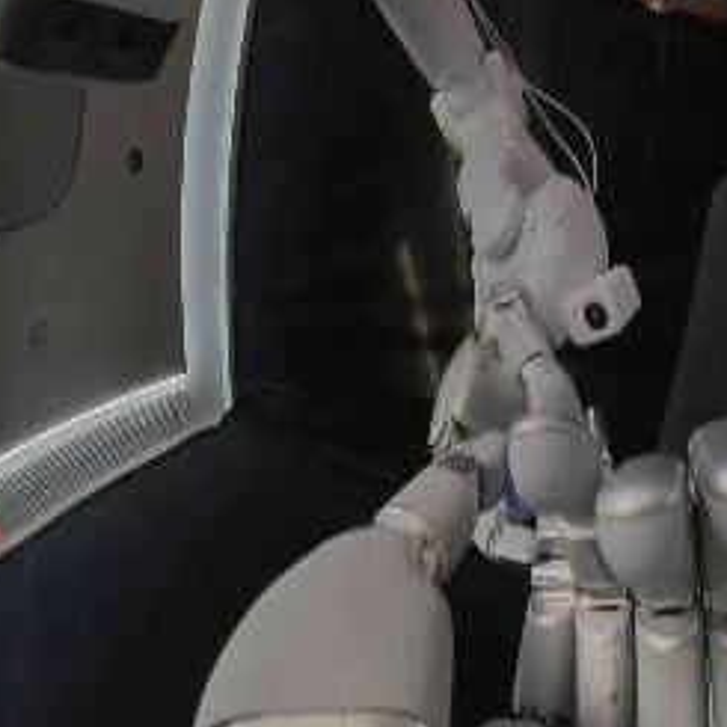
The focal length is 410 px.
Prompt: In the actual world, point (268, 286) is how far from point (375, 351)? Answer in m. Just the number.
Response: 0.62

Prompt: How far away from the viewer does point (375, 351) sit? Answer in m. Just the number.
Response: 1.36

Prompt: Figure out whether point (212, 393) or point (324, 431) is nearer the camera.
Response: point (324, 431)

Prompt: Which has the larger depth value, point (232, 372) or point (283, 292)?
Response: point (232, 372)

